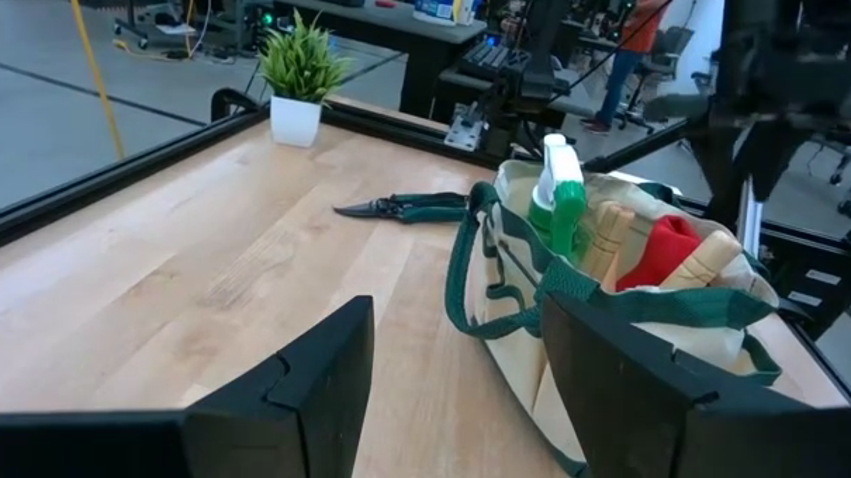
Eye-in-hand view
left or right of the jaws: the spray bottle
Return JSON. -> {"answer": "right"}
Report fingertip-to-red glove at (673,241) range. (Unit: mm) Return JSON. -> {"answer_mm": 243}
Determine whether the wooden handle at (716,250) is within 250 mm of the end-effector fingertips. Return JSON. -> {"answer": true}
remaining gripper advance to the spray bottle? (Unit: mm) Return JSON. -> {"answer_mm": 126}
